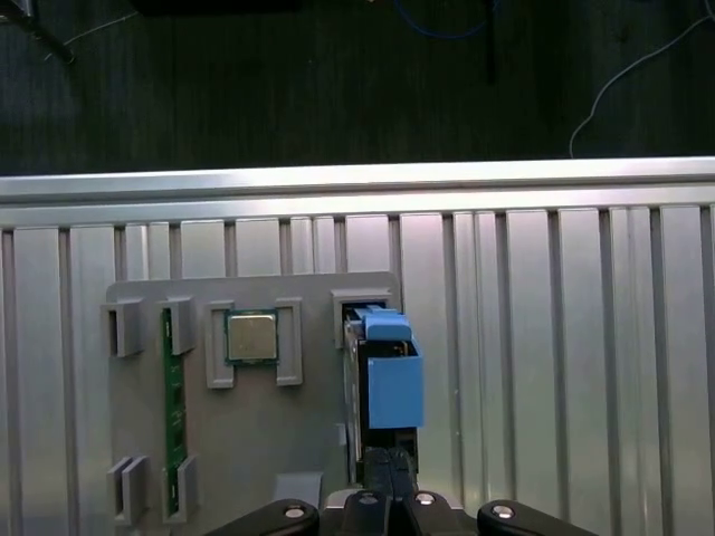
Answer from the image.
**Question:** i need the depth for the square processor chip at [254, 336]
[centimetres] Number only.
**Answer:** 29.7

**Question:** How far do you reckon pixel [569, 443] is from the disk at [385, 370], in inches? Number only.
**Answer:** 9.4

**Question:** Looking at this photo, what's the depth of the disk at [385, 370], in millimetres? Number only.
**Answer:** 163

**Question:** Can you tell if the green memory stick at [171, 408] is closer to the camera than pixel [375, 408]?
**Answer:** nope

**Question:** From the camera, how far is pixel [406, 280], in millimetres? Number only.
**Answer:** 321

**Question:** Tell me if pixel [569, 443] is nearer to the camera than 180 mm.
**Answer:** nope

